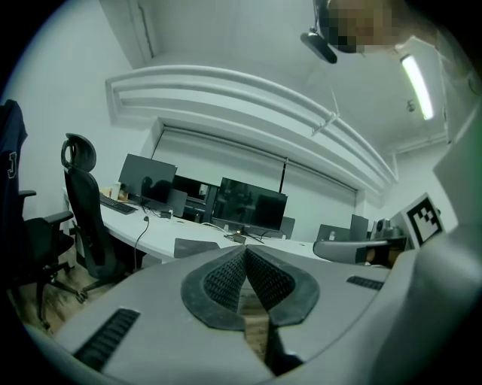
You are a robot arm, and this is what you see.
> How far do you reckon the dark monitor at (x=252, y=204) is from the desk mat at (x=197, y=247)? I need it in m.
0.532
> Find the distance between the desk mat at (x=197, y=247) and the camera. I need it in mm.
560
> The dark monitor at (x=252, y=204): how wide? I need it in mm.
333
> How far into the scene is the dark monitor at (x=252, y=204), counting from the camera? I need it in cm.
93.0
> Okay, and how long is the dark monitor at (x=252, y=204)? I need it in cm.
60.7
